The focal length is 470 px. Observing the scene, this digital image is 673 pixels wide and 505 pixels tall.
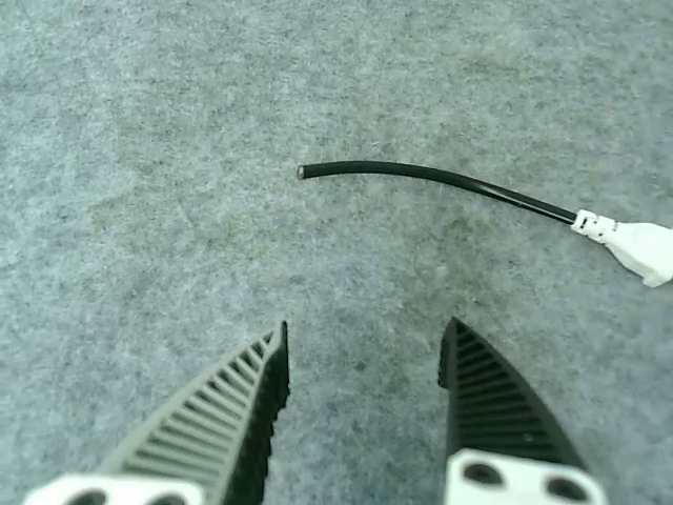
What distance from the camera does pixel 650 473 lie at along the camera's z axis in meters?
0.16

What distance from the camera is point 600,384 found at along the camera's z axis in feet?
0.57

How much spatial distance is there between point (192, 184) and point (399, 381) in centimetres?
11.9

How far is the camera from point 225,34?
0.24 meters

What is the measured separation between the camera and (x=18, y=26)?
24.6 centimetres

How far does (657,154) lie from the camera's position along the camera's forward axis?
8.54 inches

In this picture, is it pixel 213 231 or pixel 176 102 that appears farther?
pixel 176 102

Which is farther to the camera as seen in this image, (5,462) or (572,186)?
(572,186)

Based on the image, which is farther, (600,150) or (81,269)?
(600,150)

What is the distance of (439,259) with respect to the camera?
193 millimetres

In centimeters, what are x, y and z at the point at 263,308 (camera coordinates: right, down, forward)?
(-2.8, 2.2, 18.4)

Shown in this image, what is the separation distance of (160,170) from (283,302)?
0.272ft

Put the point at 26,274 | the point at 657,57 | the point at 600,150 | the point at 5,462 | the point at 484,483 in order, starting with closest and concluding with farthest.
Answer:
the point at 484,483, the point at 5,462, the point at 26,274, the point at 600,150, the point at 657,57

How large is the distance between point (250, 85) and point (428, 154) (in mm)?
92

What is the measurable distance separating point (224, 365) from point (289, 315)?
0.253ft

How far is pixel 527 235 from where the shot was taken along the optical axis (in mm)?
199

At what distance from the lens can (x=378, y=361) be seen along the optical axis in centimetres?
17.6

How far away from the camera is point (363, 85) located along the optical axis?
232mm

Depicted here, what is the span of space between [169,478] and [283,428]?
92mm

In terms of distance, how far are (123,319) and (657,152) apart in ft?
0.79

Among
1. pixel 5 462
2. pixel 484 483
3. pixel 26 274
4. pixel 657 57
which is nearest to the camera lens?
pixel 484 483

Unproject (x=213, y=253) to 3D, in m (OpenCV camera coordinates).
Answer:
(-0.049, 0.000, 0.193)

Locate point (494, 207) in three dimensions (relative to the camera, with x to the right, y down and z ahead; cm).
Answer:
(6.9, -1.9, 20.4)
